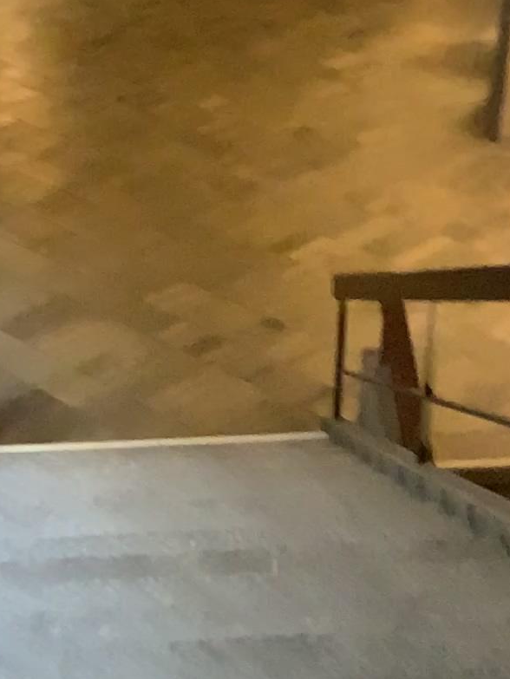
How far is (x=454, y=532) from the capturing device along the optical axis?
418 centimetres

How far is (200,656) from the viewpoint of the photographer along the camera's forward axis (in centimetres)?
302

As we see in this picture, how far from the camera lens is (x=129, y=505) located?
4.50m

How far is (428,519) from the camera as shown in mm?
4341
